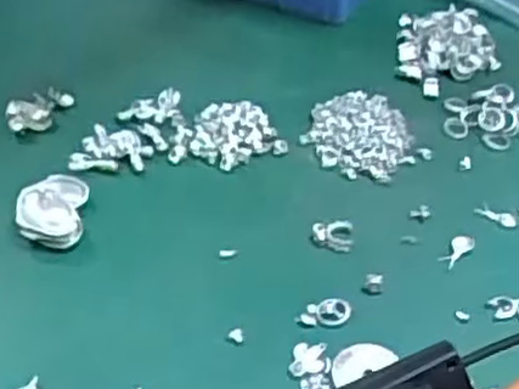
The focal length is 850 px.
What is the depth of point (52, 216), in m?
0.574
